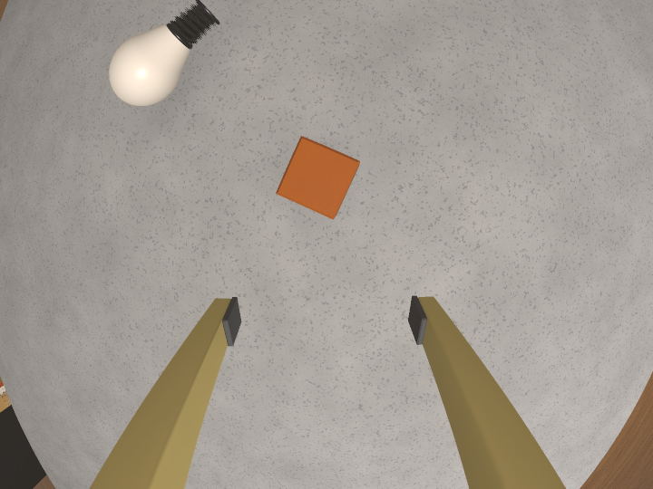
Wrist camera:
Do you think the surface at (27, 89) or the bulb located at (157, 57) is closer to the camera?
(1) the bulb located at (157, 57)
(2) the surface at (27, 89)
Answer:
(1) the bulb located at (157, 57)
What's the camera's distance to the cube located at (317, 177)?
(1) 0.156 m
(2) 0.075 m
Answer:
(1) 0.156 m
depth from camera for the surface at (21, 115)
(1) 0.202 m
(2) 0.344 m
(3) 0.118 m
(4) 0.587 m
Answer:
(1) 0.202 m
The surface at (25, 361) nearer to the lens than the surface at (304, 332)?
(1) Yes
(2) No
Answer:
(2) No
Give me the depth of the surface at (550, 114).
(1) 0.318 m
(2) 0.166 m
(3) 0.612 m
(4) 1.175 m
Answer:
(2) 0.166 m
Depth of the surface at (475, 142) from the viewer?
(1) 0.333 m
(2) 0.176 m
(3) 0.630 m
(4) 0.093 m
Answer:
(2) 0.176 m
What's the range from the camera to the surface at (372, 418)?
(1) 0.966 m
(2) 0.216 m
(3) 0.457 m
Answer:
(2) 0.216 m
